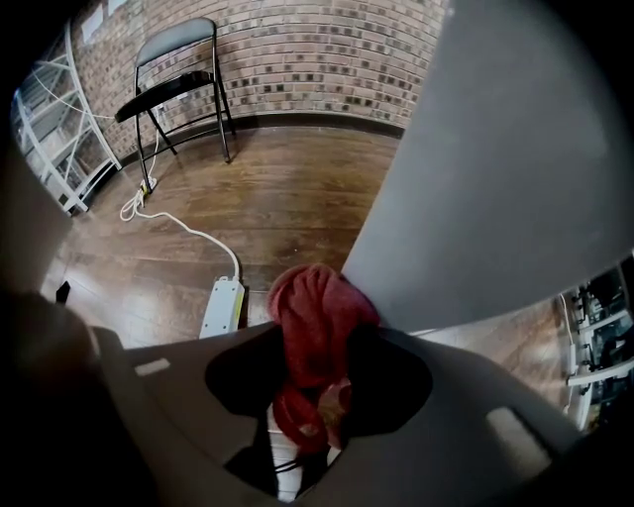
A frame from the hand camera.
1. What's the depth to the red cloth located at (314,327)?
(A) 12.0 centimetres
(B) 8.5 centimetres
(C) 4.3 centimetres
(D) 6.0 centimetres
B
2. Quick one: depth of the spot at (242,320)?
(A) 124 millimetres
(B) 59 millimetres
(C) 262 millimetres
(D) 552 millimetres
C
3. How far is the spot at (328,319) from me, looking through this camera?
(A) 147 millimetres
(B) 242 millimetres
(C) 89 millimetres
C
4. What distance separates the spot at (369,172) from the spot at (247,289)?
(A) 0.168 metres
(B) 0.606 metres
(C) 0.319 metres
B
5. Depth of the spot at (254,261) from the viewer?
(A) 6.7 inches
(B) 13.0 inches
B
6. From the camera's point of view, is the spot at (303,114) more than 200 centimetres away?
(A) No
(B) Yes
A
